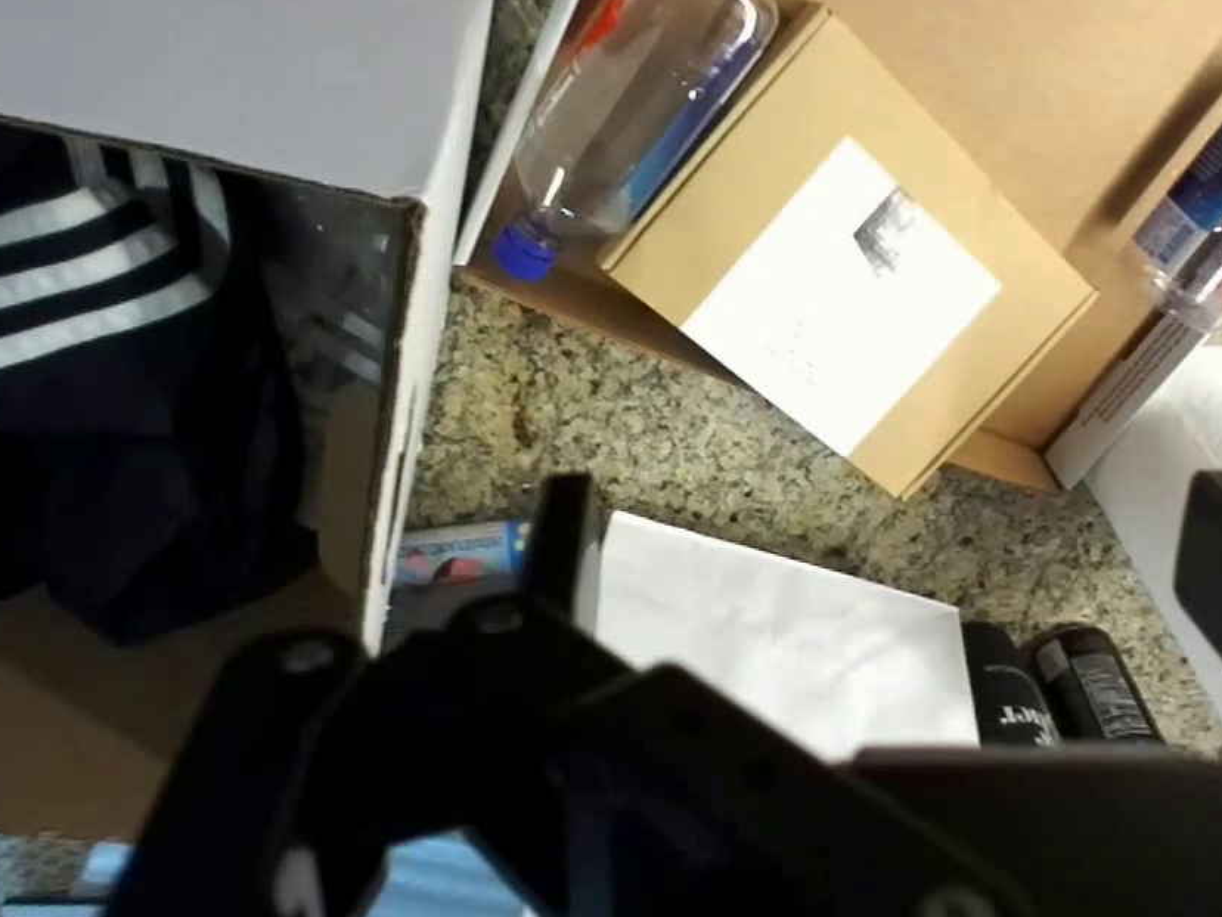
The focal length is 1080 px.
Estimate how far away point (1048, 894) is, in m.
0.082
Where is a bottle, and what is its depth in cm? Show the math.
Position in the image: (678, 34)
Edge pixels: (555, 74), (679, 162)
Apparent size = sqrt((679 - 555)**2 + (162 - 74)**2) = 152 px
Actual size ~ 6.9 cm
Depth = focal length * actual size / apparent size = 1080 * 6.9 / 152 = 49.0 cm
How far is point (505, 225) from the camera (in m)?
0.538
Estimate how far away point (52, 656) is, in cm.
49.6
